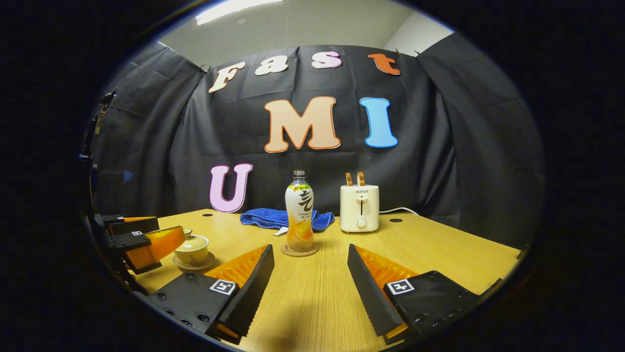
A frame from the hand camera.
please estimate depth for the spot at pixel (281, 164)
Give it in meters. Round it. 0.75 metres
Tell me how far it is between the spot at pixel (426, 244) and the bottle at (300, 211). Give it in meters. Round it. 0.35 metres
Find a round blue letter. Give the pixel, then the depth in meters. not in the image
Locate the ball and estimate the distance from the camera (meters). no ball visible
